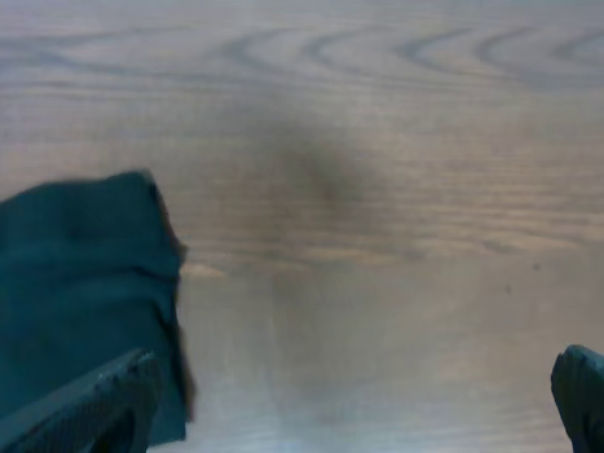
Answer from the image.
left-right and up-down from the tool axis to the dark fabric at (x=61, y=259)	left 0.224 m, then down 0.092 m
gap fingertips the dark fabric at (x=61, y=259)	0.313 m
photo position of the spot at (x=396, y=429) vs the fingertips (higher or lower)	lower
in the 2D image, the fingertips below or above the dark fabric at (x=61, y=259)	below
